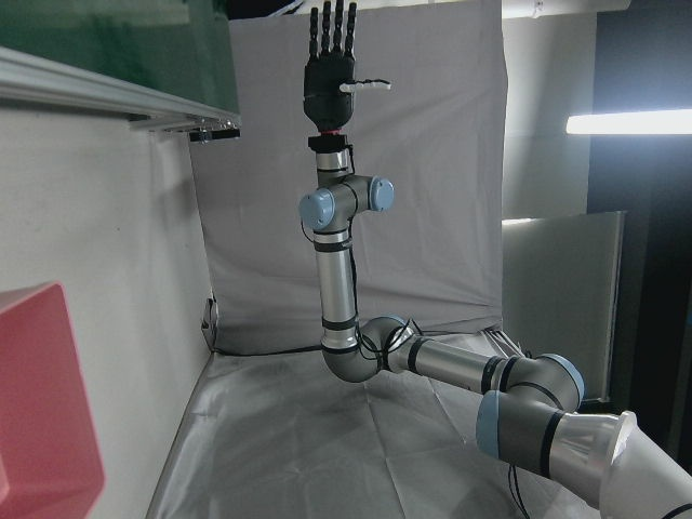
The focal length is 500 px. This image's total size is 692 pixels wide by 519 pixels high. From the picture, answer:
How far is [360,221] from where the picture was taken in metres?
1.547

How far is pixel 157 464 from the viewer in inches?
38.89

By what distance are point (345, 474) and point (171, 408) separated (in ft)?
1.340

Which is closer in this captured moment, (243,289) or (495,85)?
(495,85)

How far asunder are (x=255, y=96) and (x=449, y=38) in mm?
580

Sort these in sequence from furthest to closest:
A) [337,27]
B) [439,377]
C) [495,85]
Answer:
[495,85] → [439,377] → [337,27]

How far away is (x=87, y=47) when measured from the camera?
395 mm

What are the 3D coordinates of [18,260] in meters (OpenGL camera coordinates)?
(-0.400, -0.001, -0.605)

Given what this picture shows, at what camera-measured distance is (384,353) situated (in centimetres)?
118.7

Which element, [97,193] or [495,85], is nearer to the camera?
[97,193]

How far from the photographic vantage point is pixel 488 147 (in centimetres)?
151.4

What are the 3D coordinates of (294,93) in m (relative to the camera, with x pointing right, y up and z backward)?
(-0.153, 0.479, -1.442)

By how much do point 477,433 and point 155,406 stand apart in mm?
634

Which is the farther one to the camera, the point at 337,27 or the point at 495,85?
the point at 495,85

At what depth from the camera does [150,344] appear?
1.011 m

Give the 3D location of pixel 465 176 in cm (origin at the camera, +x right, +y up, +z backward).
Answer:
(36.2, 25.3, -153.2)

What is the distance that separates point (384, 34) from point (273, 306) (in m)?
0.886

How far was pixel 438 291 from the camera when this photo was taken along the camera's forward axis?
161.7 centimetres

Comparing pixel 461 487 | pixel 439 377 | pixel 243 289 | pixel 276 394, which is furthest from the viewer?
pixel 243 289

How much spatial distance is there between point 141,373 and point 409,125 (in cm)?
99.8

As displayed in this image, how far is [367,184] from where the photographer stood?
110.1 cm

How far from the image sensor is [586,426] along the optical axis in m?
0.804

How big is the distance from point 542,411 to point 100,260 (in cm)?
78.8
